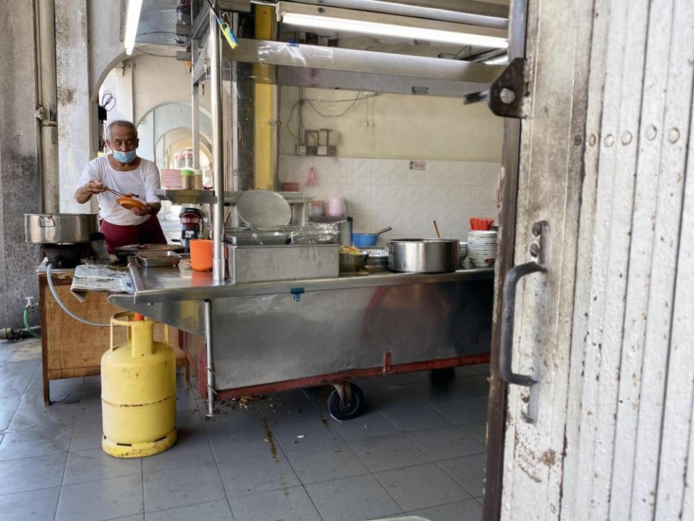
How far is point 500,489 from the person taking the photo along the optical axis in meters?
1.12

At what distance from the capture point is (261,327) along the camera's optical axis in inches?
112

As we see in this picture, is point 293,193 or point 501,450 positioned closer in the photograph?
point 501,450

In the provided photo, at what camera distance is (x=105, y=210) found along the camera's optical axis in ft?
13.7

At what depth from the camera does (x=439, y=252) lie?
3.12 metres

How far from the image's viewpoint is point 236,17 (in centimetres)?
353

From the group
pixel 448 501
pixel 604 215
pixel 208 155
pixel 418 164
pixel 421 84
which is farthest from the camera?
pixel 208 155

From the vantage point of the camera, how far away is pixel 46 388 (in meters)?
3.45

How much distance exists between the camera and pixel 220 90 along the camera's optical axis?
2.76 meters

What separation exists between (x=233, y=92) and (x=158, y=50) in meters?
3.48

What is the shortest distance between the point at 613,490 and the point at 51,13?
5818mm

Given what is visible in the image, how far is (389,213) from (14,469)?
502 cm

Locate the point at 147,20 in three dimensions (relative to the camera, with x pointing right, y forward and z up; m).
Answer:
(-1.19, 3.30, 1.43)

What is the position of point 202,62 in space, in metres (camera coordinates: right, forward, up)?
(-0.84, 3.19, 1.14)

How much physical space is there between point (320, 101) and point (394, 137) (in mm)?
1055

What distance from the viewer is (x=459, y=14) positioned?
125 inches

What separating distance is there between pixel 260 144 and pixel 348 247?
9.78 feet

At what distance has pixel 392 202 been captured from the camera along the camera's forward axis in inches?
273

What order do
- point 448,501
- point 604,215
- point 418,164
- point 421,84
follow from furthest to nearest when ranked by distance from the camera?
1. point 418,164
2. point 421,84
3. point 448,501
4. point 604,215

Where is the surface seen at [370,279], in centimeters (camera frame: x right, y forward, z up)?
(13, 297, -10)

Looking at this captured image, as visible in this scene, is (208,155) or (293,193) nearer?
(293,193)

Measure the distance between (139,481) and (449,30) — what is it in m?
2.97

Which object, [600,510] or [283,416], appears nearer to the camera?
[600,510]
